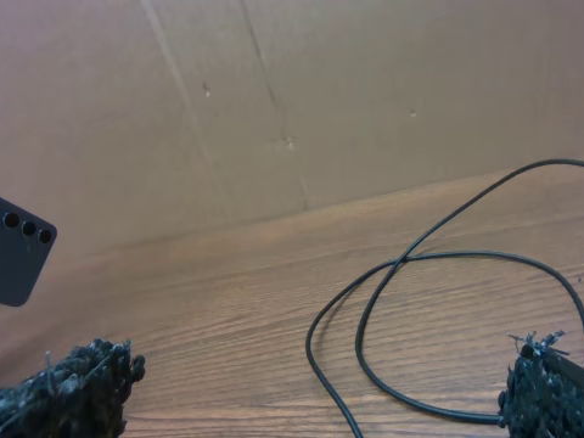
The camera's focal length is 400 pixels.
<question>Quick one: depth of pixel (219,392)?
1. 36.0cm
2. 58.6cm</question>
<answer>1.</answer>
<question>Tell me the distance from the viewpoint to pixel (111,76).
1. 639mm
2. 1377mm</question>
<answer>1.</answer>
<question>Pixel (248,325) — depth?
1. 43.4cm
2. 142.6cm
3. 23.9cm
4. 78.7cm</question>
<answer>1.</answer>
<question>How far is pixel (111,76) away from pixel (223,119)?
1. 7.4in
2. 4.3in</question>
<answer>1.</answer>
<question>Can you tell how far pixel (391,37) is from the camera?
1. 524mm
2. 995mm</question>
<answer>1.</answer>
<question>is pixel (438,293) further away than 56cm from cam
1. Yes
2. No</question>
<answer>2.</answer>
